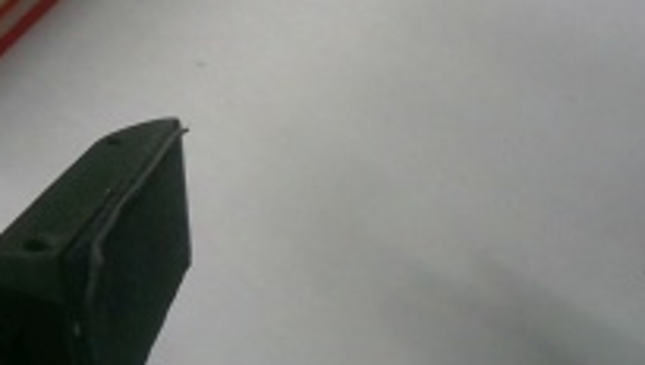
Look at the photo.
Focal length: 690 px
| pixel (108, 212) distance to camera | 74 millimetres |
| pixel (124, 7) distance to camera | 200 millimetres |
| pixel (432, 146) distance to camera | 157 millimetres |
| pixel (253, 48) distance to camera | 182 millimetres |
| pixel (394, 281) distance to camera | 143 millimetres |
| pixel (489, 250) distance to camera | 142 millimetres |
